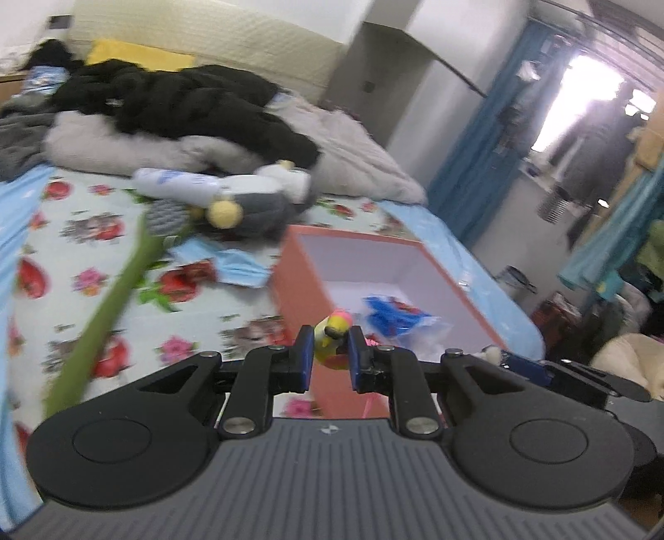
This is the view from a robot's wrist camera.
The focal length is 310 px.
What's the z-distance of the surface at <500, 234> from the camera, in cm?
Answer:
236.5 centimeters
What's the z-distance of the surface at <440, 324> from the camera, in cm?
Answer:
45.3 centimeters
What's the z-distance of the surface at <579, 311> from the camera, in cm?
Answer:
156.8 centimeters
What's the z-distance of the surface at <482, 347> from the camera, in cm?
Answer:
50.0 centimeters
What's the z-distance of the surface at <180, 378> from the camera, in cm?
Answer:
8.1 centimeters
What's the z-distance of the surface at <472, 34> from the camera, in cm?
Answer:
160.7 centimeters
